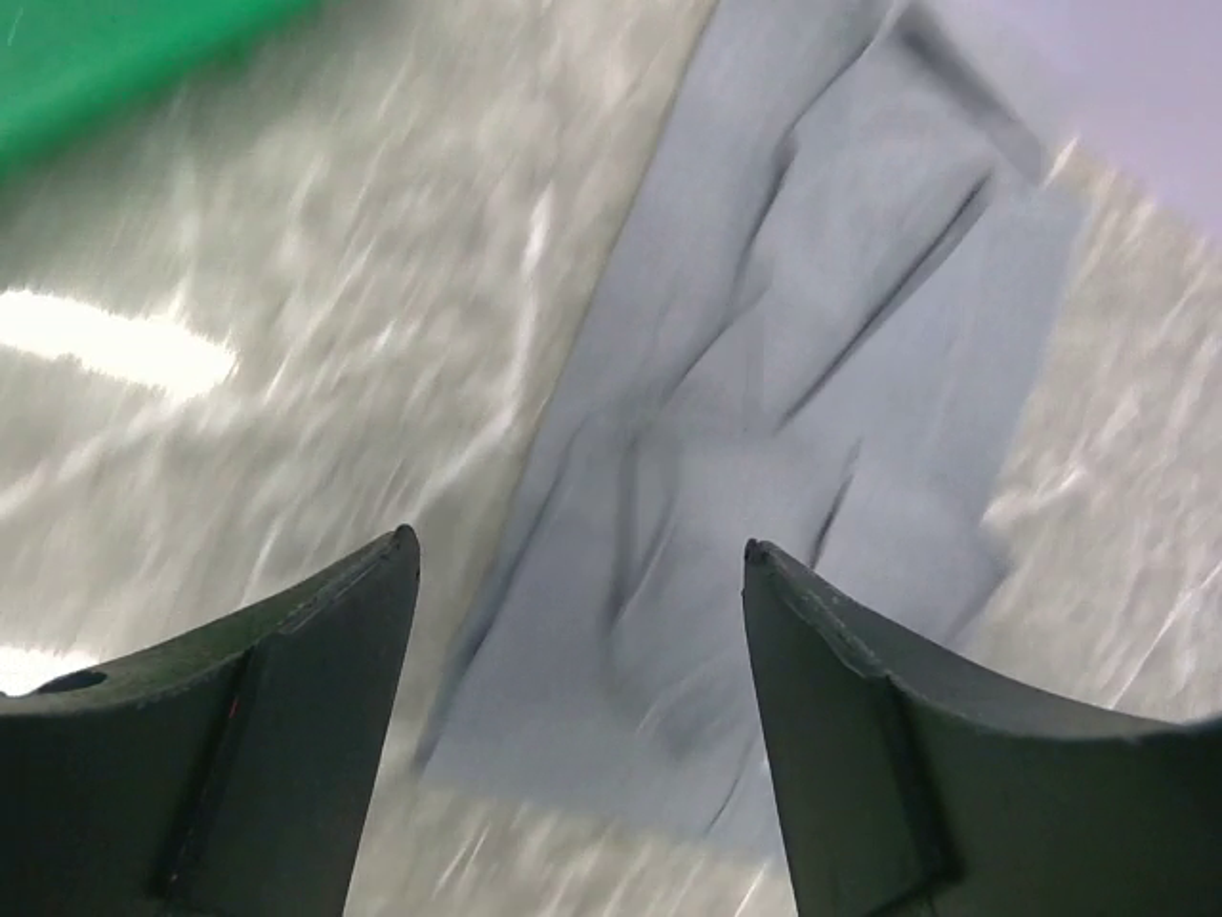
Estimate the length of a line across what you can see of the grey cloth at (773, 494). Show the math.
Actual size ≈ 43.3 cm
Edges: (646, 826), (950, 38)
Size in the image = √((950 - 646)² + (826 - 38)²) = 845 px
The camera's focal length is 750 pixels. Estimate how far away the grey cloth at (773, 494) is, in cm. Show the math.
Depth = focal length × actual size / size in the image = 750 × 43.3 / 845 = 38.4 cm
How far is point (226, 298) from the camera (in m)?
0.26
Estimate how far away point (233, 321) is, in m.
0.26
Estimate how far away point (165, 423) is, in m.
0.25
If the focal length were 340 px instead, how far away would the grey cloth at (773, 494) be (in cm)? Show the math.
Depth = focal length × actual size / size in the image = 340 × 43.3 / 845 = 17.4 cm
